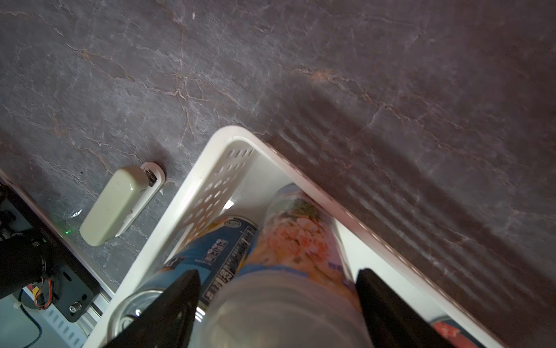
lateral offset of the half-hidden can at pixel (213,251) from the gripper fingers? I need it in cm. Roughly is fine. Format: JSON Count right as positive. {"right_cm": -5}
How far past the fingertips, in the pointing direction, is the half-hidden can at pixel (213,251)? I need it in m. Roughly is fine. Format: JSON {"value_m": 0.05}
